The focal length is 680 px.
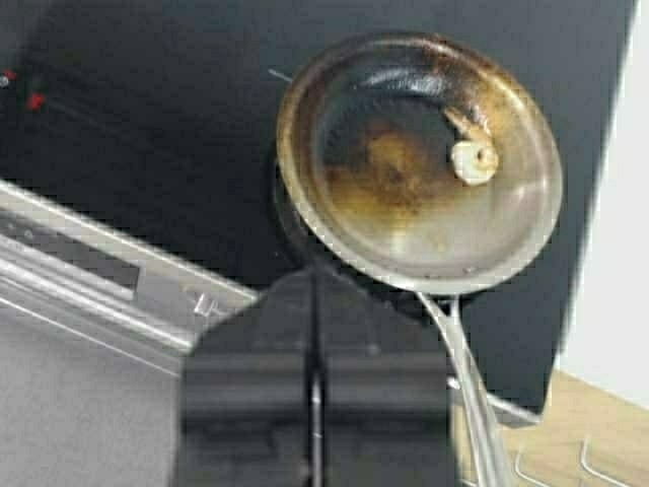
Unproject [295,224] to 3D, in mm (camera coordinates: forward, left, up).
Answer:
(459, 21, 27)

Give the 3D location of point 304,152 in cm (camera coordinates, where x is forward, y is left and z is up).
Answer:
(47.1, 1.5, 7.9)

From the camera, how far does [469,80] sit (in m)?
0.515

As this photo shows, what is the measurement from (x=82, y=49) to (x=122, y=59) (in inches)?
1.09

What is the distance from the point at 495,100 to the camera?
51.5 centimetres

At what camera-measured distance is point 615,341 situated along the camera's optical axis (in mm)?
537

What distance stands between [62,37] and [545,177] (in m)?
0.364

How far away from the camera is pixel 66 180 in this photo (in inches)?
16.99

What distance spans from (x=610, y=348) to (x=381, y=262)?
8.52 inches

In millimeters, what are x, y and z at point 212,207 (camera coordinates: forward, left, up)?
(448, 76, 38)

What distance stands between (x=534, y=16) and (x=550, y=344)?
0.282m

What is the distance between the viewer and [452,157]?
1.672 feet

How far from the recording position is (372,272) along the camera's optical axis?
1.451 feet

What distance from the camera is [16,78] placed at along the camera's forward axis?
1.488ft

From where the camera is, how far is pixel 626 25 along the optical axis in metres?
0.598

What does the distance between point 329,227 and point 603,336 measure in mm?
253

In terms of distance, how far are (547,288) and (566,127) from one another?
0.429 ft

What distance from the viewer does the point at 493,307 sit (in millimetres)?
520
